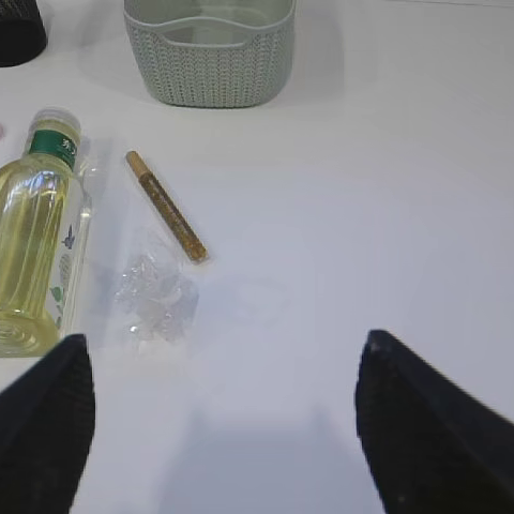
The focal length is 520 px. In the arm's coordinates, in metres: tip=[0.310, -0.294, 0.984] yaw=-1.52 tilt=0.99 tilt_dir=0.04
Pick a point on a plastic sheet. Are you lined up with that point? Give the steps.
Plastic sheet: pixel (157, 298)
Going straight down, the gripper lands at: (212, 482)
Offset right in the image ≈ -0.040 m
Offset up in the image ≈ 0.123 m
Image right, in the arm's axes = (cos(yaw), sin(yaw)) = (cos(-1.52), sin(-1.52)) = (0.051, -0.999)
Image up, in the arm's axes = (-sin(yaw), cos(yaw)) = (0.999, 0.051)
Move = offset right * image right + offset up * image up = -0.040 * (0.051, -0.999) + 0.123 * (0.999, 0.051) = (0.121, 0.046) m
New position = tip + move = (0.310, -0.294) + (0.121, 0.046) = (0.431, -0.248) m
Distance to move = sqrt(0.121^2 + 0.046^2) = 0.129 m
Lined up (within 0.02 m)? 0.129 >= 0.02, so no
